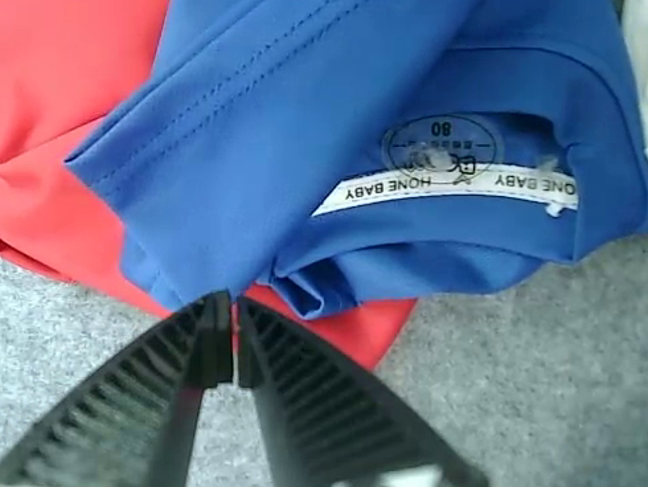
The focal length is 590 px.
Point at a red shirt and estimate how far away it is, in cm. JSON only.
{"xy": [56, 62], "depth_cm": 19.4}
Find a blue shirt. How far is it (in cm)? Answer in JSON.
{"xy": [373, 49], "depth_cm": 16.6}
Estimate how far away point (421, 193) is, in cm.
18.8
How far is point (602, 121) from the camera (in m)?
0.177
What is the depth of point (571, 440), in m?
0.206
